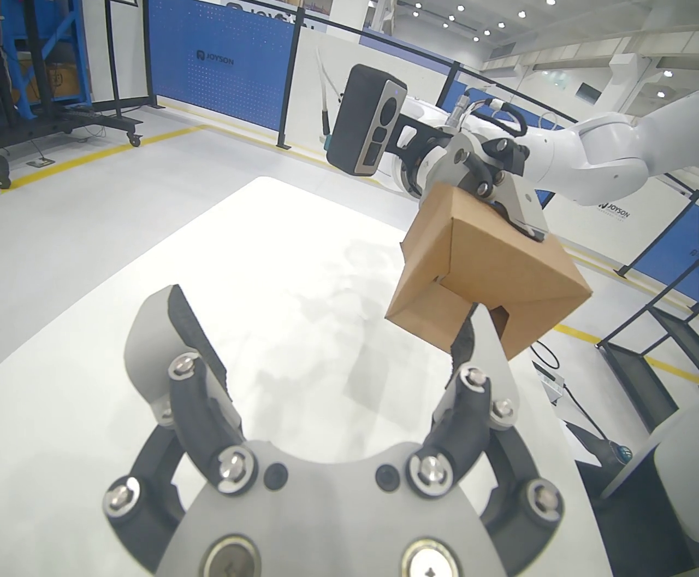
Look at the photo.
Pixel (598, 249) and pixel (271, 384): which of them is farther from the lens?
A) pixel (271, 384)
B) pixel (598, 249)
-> B)
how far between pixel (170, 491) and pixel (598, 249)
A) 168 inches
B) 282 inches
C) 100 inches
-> A)
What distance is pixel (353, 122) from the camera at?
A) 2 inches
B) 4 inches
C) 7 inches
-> C)
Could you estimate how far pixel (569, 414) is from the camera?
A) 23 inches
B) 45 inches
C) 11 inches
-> B)
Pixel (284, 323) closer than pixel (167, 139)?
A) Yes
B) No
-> A)
